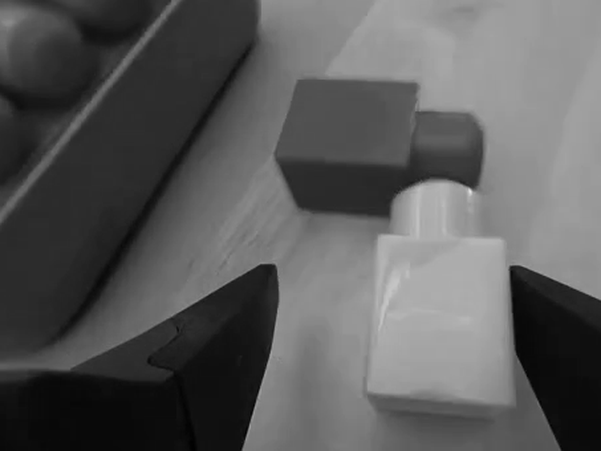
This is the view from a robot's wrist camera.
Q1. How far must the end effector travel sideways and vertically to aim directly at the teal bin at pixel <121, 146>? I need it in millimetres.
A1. 78 to the left and 32 up

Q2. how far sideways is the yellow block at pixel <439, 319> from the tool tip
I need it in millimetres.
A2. 10 to the right

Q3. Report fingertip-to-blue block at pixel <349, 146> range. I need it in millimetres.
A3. 42

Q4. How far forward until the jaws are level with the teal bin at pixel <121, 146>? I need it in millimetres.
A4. 30

